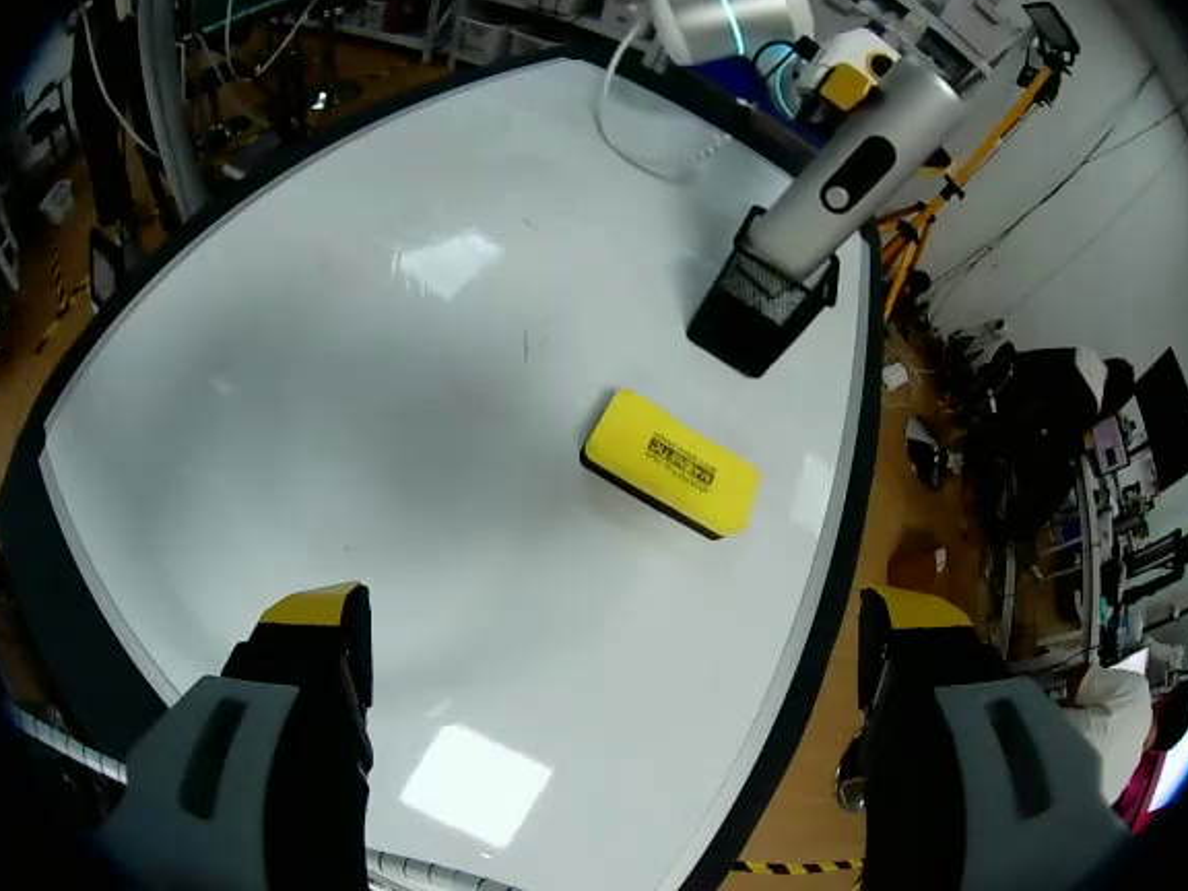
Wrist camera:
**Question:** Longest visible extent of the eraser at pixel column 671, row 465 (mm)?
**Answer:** Around 119 millimeters, longest side.

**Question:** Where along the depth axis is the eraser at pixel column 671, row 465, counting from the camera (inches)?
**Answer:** Around 10.5 inches.

